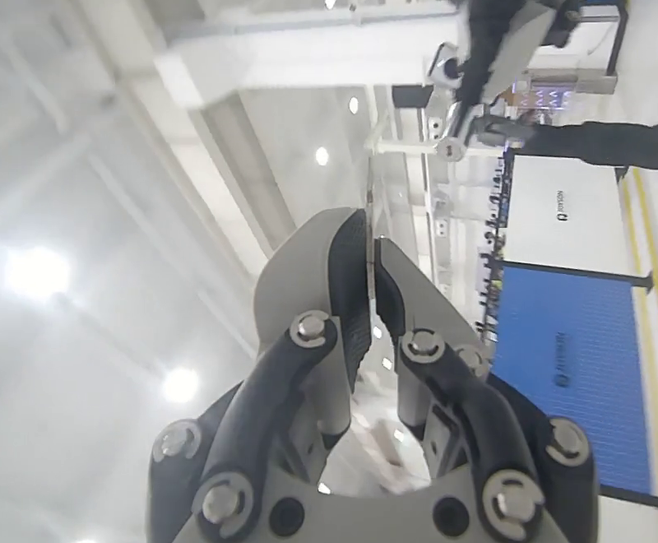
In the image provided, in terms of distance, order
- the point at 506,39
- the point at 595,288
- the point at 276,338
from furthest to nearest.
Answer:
the point at 595,288 > the point at 506,39 > the point at 276,338

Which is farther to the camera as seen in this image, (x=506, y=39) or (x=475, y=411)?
(x=506, y=39)

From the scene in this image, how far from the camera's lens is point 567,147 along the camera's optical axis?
0.182 m

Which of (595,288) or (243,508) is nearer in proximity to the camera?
(243,508)

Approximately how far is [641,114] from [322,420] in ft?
12.979

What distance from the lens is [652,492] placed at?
201.2 cm

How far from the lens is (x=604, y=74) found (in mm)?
3474

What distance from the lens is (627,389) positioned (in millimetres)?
2349

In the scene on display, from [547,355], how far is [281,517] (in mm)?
2964

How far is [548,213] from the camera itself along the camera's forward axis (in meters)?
3.193

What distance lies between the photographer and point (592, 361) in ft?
8.179

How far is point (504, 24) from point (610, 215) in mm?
3723

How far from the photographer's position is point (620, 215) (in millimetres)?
3070

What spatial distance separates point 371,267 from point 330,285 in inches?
0.67

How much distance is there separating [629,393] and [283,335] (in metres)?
3.051

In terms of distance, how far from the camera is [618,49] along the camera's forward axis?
328.9cm

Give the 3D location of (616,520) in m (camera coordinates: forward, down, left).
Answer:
(1.965, 1.337, -1.521)

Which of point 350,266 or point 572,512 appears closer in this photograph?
point 572,512

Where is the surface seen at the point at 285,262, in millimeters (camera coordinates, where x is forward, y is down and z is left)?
(108, -3, 11)

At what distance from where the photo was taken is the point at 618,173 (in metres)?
3.285

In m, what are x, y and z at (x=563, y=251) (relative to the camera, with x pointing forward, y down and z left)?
(3.014, -0.155, -1.901)

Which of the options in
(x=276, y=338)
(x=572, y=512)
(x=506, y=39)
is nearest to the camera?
(x=572, y=512)

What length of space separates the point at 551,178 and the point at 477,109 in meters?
3.716
